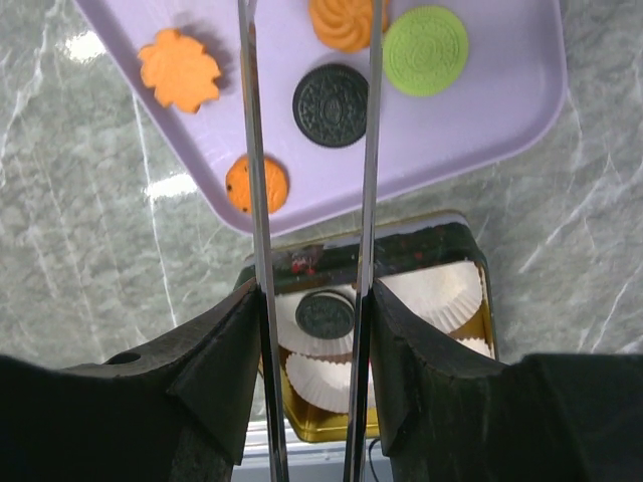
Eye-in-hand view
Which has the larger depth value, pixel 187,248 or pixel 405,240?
pixel 187,248
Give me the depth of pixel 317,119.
224 mm
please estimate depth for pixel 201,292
328 mm
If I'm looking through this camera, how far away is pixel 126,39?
217 mm
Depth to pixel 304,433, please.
344 mm
